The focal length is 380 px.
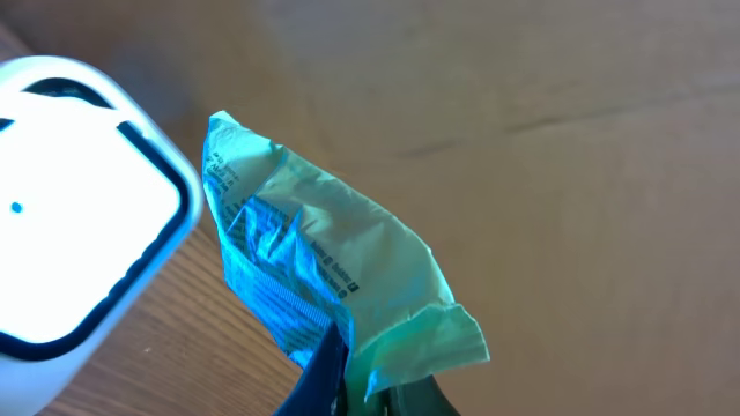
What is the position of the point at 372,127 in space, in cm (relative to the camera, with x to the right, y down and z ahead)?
(0.4, -4.9, 23.4)

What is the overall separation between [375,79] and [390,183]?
3.03 inches

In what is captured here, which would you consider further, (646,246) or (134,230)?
(646,246)

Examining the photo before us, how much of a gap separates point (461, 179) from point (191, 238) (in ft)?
0.65

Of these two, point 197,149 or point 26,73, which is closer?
point 26,73

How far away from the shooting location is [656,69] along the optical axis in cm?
18.5

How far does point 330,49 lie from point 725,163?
0.23 metres

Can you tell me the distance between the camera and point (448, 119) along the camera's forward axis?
0.22 m

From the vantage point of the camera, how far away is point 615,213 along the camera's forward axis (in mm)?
252

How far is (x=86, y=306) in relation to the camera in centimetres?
13.9

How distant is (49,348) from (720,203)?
13.90 inches

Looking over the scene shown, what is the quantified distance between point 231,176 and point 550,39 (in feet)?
0.54

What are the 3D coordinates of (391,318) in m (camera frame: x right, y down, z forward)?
(0.005, 0.023, 0.076)

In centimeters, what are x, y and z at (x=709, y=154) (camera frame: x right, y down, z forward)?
(19.5, -3.0, 21.1)

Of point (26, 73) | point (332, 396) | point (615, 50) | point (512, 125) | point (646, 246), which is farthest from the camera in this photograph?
point (646, 246)

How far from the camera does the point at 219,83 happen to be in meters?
0.23

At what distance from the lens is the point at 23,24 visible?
196 millimetres

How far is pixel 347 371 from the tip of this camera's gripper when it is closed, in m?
0.02

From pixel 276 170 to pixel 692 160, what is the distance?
24.0 centimetres

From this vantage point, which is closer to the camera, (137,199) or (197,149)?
(137,199)

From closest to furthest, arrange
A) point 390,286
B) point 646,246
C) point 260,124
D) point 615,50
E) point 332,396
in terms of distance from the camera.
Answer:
point 332,396
point 390,286
point 615,50
point 260,124
point 646,246

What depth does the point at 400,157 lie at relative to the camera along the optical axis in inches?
9.70

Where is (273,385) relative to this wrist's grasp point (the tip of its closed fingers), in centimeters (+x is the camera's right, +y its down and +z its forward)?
(-8.1, 12.2, 23.2)

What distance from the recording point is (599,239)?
272 millimetres

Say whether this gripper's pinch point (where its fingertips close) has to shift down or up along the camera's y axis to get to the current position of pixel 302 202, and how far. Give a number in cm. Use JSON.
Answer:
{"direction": "up", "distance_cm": 3.6}

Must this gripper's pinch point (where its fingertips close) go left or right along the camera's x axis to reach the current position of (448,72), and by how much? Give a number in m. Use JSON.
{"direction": "right", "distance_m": 0.044}

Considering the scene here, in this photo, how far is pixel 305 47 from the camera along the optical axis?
0.20m
